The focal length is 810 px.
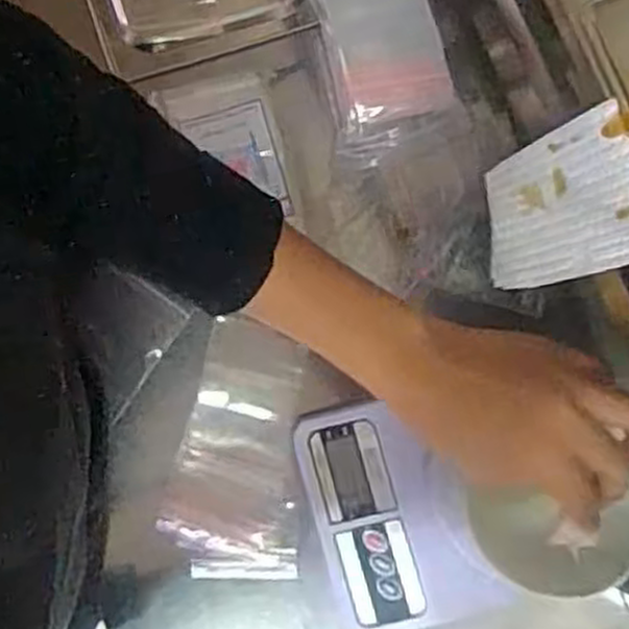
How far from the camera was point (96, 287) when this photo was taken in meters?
0.489

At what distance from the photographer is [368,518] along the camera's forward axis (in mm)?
550

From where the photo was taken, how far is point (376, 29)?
0.552 m

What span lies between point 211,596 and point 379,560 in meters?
0.110

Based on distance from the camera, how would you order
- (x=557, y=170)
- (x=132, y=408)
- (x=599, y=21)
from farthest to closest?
(x=132, y=408) → (x=557, y=170) → (x=599, y=21)

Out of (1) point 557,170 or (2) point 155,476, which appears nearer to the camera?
(1) point 557,170

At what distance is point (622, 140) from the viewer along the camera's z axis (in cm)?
37.2

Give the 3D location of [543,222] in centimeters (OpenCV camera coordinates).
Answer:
(11.5, -4.9, 43.3)

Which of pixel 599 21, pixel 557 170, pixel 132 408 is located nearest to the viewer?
pixel 599 21

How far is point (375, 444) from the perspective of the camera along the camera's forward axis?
54.9 cm

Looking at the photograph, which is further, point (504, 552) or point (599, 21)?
point (504, 552)

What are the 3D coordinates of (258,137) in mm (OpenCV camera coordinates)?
(-39, -123, 553)

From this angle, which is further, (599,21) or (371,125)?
(371,125)

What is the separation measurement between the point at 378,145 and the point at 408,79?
4.9cm

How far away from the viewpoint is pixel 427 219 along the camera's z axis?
571 millimetres

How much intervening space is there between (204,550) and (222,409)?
9.0 cm

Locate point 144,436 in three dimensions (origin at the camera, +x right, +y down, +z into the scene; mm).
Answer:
(-114, 79, 544)

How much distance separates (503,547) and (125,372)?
0.256 meters

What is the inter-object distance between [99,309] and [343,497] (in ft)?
0.648

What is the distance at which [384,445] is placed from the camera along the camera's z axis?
1.800ft

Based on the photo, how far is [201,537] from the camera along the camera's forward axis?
552 millimetres

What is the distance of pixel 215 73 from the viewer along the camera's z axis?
56.6 centimetres

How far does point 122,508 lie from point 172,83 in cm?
29.1
